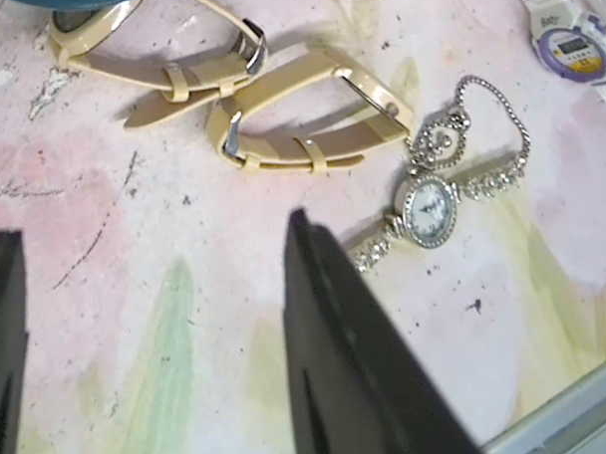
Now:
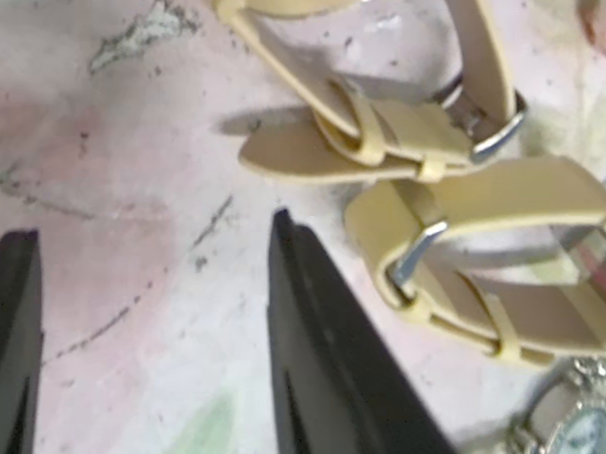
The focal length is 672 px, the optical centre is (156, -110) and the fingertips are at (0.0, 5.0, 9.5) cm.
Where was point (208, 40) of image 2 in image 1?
[87, 77]
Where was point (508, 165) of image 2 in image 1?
[279, 67]
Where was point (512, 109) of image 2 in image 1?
[256, 38]
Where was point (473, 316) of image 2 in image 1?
[293, 155]
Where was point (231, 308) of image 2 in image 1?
[162, 209]
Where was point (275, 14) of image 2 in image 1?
[96, 52]
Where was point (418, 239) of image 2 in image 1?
[230, 126]
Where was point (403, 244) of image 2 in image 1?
[225, 133]
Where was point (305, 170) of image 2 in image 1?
[156, 119]
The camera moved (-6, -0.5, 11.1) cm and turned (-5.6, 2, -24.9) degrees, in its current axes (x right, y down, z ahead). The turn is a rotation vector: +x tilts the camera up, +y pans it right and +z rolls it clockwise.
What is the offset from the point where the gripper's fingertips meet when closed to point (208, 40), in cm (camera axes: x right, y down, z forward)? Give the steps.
In image 1: (87, 77)
Lens distortion: small
With the camera's turn undone = (87, 77) rotated by (5.6, -2, 24.9) degrees = (8, -40)
Shift in x = 8 - 208 = -200 px
Pixels from centre = 8 - 156 = -148 px
Depth = (focal length * move right - pixels from centre * move ahead) / shift = (672 * (-6) - (-148) * 11.1) / (-200) = (-4032 - (-1642.8)) / (-200) = -2389.2 / (-200) = 11.9 cm
Right of the camera: about 0.9 cm
Down from the camera: about 2.5 cm
From the fingertips = (right, down, depth) - fingertips = (0.9, 2.5, 11.9) - (0.0, 5.0, 9.5) = (0.9, -2.5, 2.4) cm
Between the fingers? no
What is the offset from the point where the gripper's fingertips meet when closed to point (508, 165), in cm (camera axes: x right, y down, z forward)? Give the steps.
In image 1: (279, 67)
Lens distortion: small
With the camera's turn undone = (279, 67) rotated by (5.6, -2, 24.9) degrees = (183, 29)
Shift in x = 183 - 508 = -325 px
Pixels from centre = 183 - 156 = 27 px
Depth = (focal length * move right - pixels from centre * move ahead) / shift = (672 * (-6) - 27 * 11.1) / (-325) = (-4032 - 299.7) / (-325) = -4331.7 / (-325) = 13.3 cm
Right of the camera: about 7.0 cm
Down from the camera: about 5.1 cm
From the fingertips = (right, down, depth) - fingertips = (7.0, 5.1, 13.3) - (0.0, 5.0, 9.5) = (7.0, 0.1, 3.8) cm
Between the fingers? no
